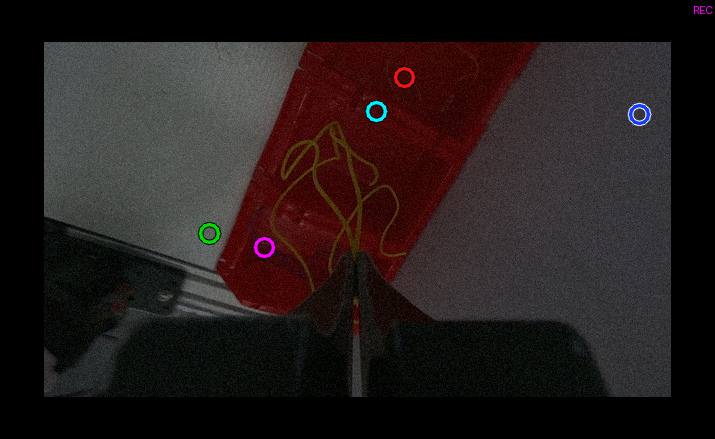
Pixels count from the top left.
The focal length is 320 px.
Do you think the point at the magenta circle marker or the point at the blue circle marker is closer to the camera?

point at the blue circle marker

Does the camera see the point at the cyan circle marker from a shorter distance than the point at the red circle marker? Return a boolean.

true

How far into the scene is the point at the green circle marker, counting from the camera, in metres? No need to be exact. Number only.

0.38

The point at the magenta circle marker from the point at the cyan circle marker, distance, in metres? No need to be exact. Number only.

0.20

